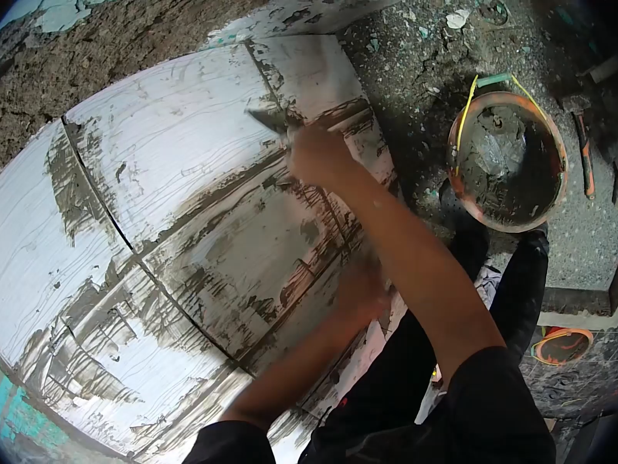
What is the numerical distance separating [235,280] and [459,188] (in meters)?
0.480

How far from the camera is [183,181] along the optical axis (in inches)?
12.31

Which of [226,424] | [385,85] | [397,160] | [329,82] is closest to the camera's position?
[226,424]

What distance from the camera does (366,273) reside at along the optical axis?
361mm

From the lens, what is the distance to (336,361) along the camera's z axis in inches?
22.21

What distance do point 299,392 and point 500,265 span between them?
795 mm

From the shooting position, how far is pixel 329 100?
51.6cm

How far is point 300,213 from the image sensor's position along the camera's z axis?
467 millimetres

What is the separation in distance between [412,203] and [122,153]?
2.670 ft

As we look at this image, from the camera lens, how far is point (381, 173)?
25.77 inches

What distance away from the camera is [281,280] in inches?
17.24

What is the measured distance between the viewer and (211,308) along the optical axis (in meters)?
0.344

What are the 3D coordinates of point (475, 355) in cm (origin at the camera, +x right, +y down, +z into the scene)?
(16.6, 11.9, 16.8)

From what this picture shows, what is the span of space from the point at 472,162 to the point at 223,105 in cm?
58.5

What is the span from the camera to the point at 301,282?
0.471 metres

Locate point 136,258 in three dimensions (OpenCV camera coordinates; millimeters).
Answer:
(-240, 36, 268)

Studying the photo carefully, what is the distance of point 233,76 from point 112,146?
24.3 centimetres

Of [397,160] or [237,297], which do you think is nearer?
[237,297]

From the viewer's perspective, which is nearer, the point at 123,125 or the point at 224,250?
the point at 123,125

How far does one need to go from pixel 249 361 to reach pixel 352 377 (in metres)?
0.400

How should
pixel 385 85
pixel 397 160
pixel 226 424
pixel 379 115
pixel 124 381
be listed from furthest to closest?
pixel 397 160, pixel 379 115, pixel 385 85, pixel 124 381, pixel 226 424

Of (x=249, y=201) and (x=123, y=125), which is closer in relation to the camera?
(x=123, y=125)

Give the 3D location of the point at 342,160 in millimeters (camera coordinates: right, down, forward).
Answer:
(40, -83, 267)
